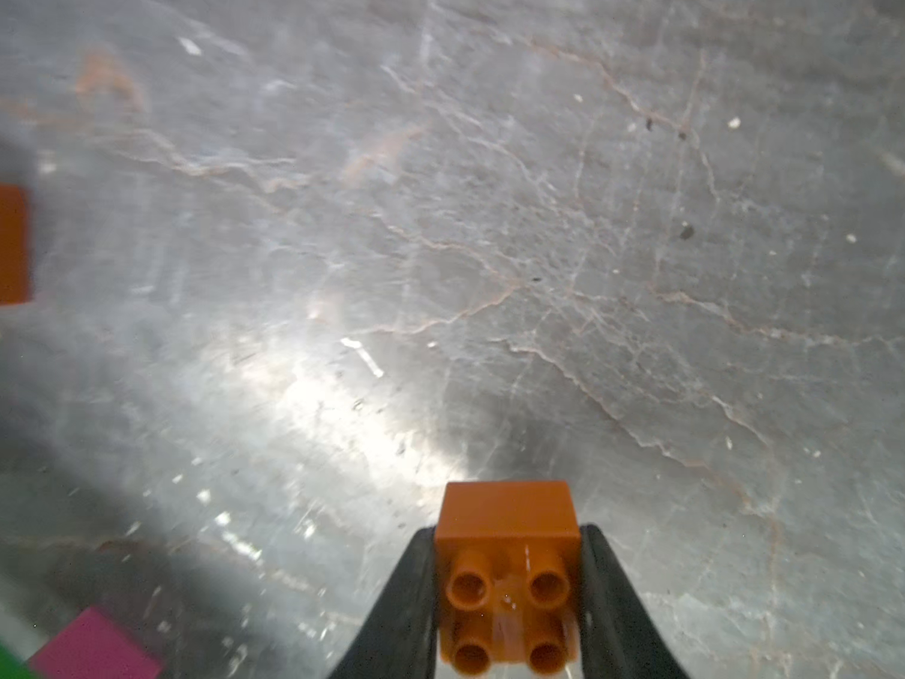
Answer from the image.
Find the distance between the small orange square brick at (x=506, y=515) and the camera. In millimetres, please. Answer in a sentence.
The depth of the small orange square brick at (x=506, y=515) is 91mm.
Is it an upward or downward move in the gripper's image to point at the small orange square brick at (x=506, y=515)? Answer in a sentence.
From the wrist cam's viewpoint, getting the tool on the small orange square brick at (x=506, y=515) means going up.
